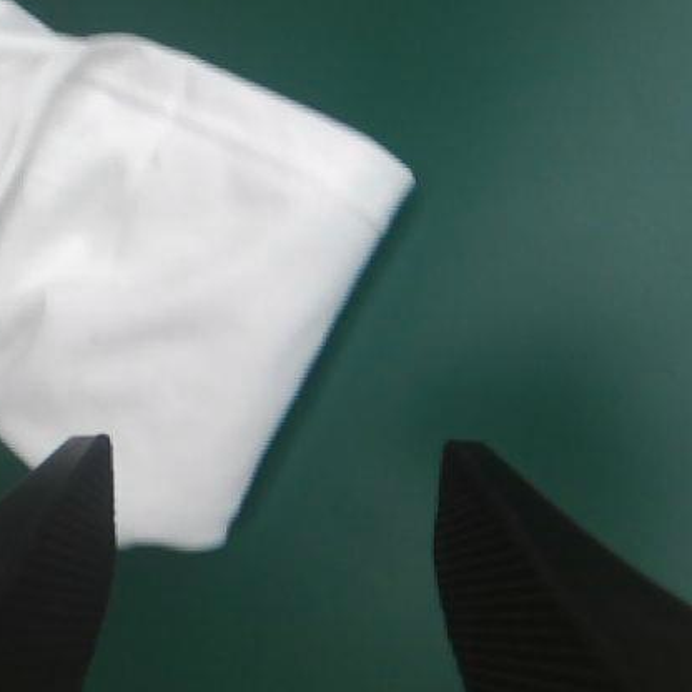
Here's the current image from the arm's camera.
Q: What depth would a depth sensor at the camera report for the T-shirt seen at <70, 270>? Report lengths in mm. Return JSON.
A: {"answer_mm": 295}
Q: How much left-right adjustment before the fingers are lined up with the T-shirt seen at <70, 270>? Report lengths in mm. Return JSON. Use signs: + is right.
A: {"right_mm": -72}
